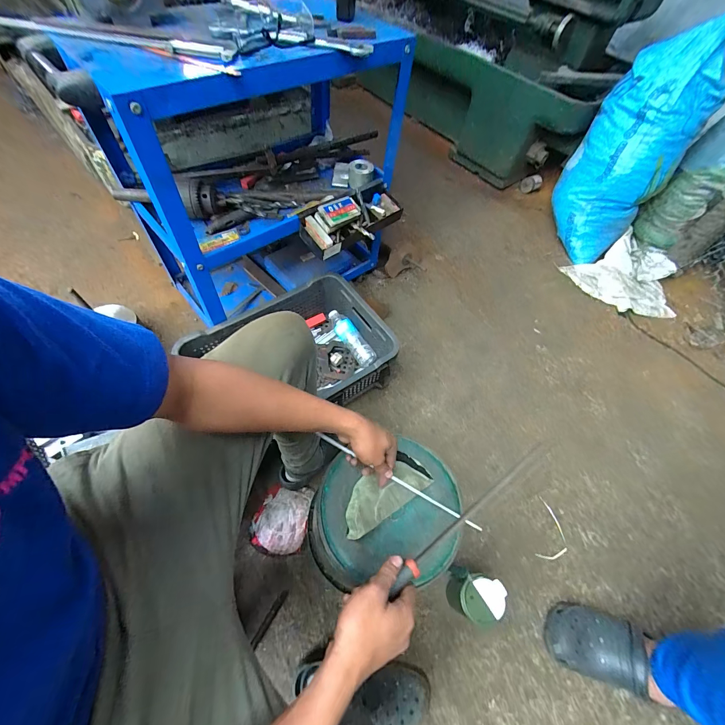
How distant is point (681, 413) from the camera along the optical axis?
1071 millimetres

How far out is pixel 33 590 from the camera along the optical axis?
0.755ft

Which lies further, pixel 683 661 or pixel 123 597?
pixel 683 661

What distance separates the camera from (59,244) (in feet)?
3.85

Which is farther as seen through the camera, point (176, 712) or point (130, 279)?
point (130, 279)

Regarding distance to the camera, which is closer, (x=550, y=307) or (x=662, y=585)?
(x=662, y=585)

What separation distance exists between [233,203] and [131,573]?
0.78 meters

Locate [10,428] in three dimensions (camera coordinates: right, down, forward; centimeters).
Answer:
(-22.9, 4.3, 20.9)

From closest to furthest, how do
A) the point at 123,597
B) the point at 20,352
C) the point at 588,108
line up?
the point at 20,352, the point at 123,597, the point at 588,108

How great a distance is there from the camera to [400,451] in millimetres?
600

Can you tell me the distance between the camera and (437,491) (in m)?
0.57

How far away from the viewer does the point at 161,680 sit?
0.30 meters

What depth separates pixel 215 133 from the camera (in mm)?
861

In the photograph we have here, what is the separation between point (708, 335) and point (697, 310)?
130mm

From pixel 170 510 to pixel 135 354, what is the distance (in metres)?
0.20

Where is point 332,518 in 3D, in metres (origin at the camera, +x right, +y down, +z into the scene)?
(-0.050, 0.262, 0.540)

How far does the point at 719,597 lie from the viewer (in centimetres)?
79.7

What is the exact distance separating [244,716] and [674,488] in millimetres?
1213

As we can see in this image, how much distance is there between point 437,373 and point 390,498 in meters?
0.61

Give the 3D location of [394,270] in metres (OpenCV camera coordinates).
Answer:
(0.127, -0.366, 1.280)

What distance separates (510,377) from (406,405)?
39.3 cm

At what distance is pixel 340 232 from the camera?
2.829 ft

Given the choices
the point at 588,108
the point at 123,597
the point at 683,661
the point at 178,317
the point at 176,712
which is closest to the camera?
the point at 176,712
